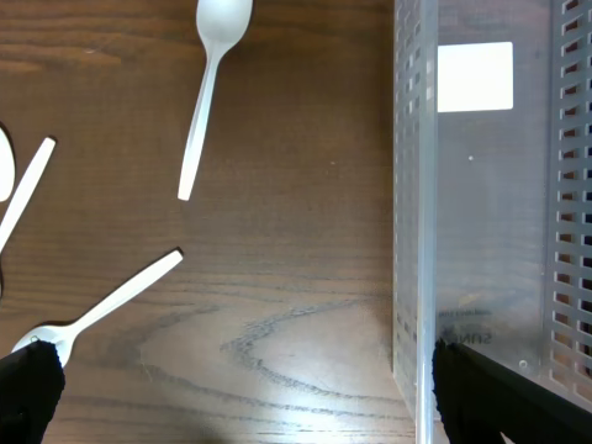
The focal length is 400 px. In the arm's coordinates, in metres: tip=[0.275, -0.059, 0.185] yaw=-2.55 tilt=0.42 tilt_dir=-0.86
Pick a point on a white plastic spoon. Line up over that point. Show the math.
White plastic spoon: at (160, 267)
Spot straight below the gripper: (255, 259)
Offset right in the image ~ -0.069 m
Offset up in the image ~ -0.006 m
Image right, in the arm's axes = (cos(yaw), sin(yaw)) = (cos(-2.55), sin(-2.55)) = (-0.830, -0.558)
Image up, in the arm's axes = (-sin(yaw), cos(yaw)) = (0.558, -0.830)
Move = offset right * image right + offset up * image up = -0.069 * (-0.830, -0.558) + (-0.006) * (0.558, -0.830) = (0.054, 0.043) m
Target = tip + move = (0.275, -0.059) + (0.054, 0.043) = (0.329, -0.016) m
Distance to move = sqrt(0.054**2 + 0.043**2) = 0.069 m
Lined up to begin with (within 0.02 m)? 0.069 >= 0.02, so no
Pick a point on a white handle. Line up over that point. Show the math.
White handle: at (30, 180)
Spot straight below the gripper: (255, 259)
Offset right in the image ~ -0.170 m
Offset up in the image ~ 0.056 m
Image right, in the arm's axes = (cos(yaw), sin(yaw)) = (cos(-2.55), sin(-2.55)) = (-0.830, -0.558)
Image up, in the arm's axes = (-sin(yaw), cos(yaw)) = (0.558, -0.830)
Move = offset right * image right + offset up * image up = -0.170 * (-0.830, -0.558) + 0.056 * (0.558, -0.830) = (0.172, 0.048) m
Target = tip + move = (0.275, -0.059) + (0.172, 0.048) = (0.447, -0.011) m
Distance to move = sqrt(0.172**2 + 0.048**2) = 0.179 m
Lined up to begin with (within 0.02 m)? 0.179 >= 0.02, so no
